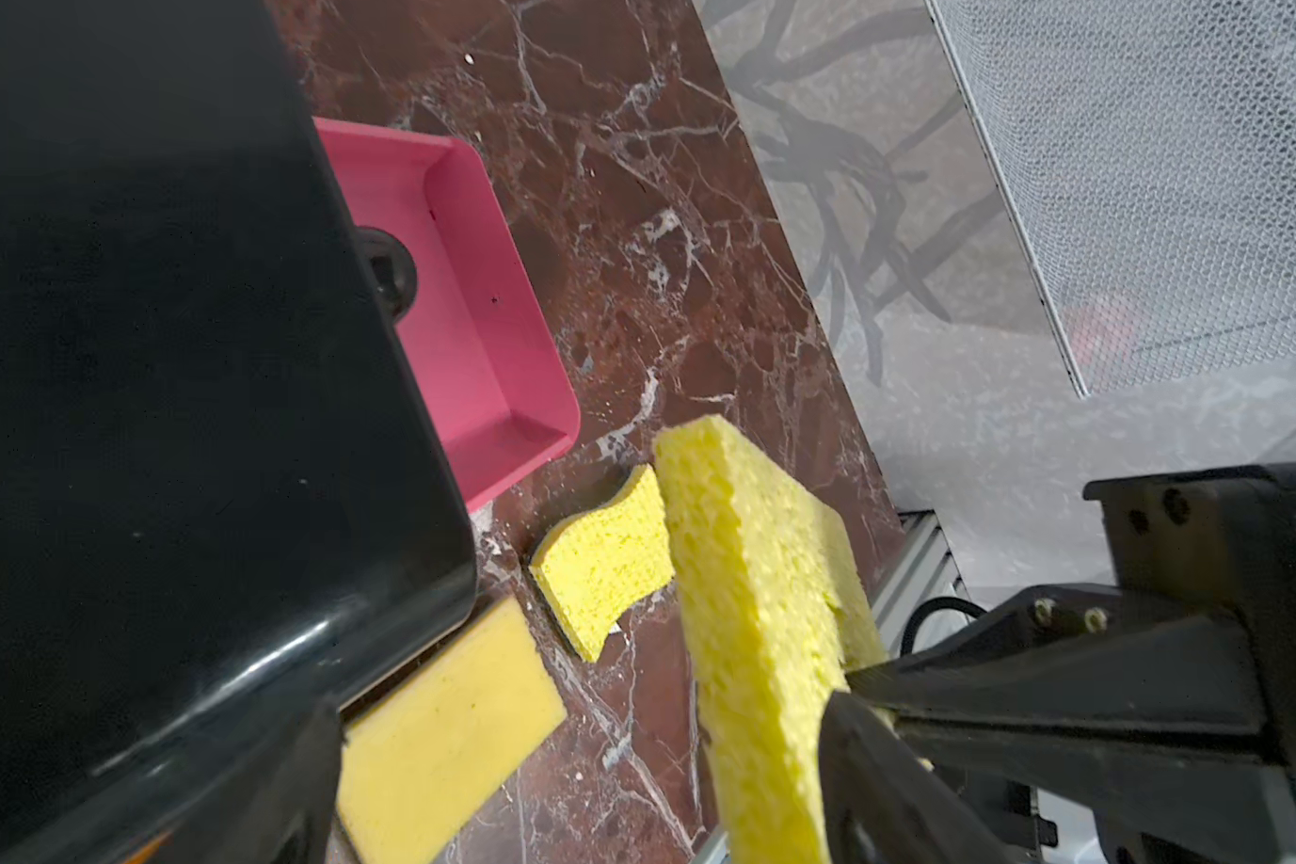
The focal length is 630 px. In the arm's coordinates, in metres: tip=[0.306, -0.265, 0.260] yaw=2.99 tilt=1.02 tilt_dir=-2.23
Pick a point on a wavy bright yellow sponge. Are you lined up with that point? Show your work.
Wavy bright yellow sponge: at (602, 566)
Spot straight below the gripper: (403, 697)
Gap right in the image ≈ 0.194 m
Gap up in the image ≈ 0.048 m
Image right, in the arm's axes = (cos(yaw), sin(yaw)) = (cos(2.99), sin(2.99)) = (-0.989, 0.151)
Image up, in the arm's axes = (-sin(yaw), cos(yaw)) = (-0.151, -0.989)
Move = gap right · image right + gap up · image up = 0.194 · (-0.989, 0.151) + 0.048 · (-0.151, -0.989) = (-0.199, -0.018) m
Target = tip + move = (0.306, -0.265) + (-0.199, -0.018) = (0.107, -0.283) m
Length of the move = √((-0.199)² + (-0.018)²) = 0.200 m
Lined up (within 0.02 m)? 0.200 ≥ 0.02, so no
